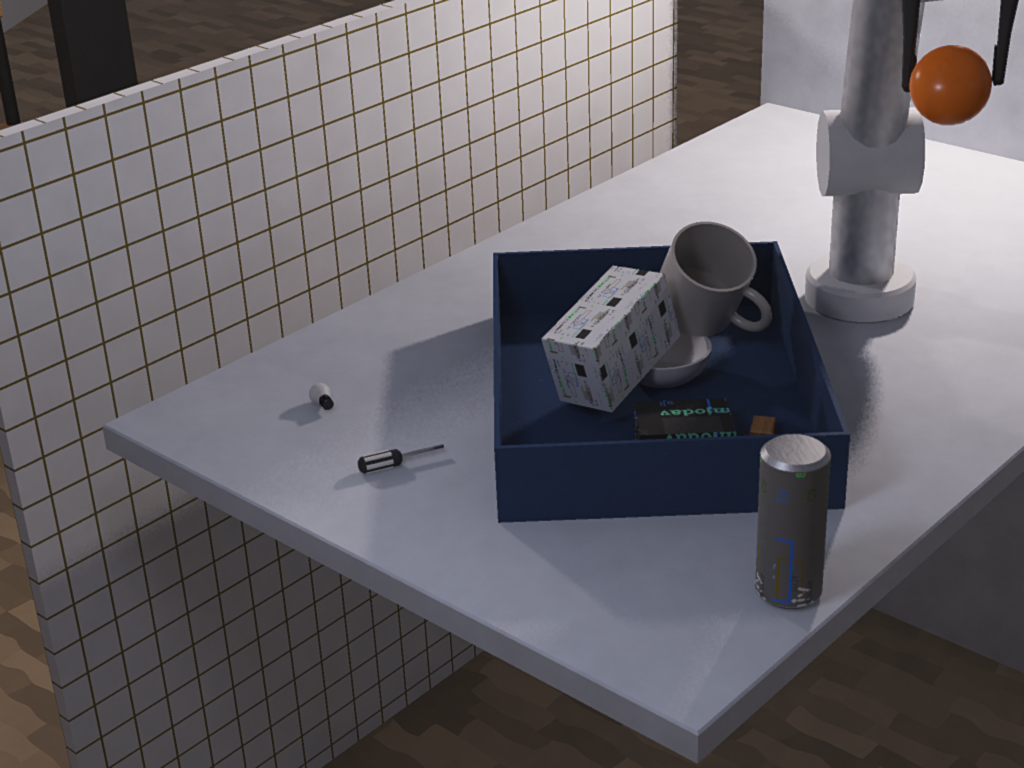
the block at [763, 425] distance to camera: 1.52 meters
lens-to-spot at pixel [219, 400] distance: 1.64 meters
the can at [792, 520] distance from the bulb at [321, 396]: 0.54 meters
dist the block at [763, 425] to the screwdriver at [388, 459]: 0.35 meters
more distant of the can at [792, 520] / the bulb at [321, 396]: the bulb
the screwdriver at [388, 459] distance from lens: 1.50 meters
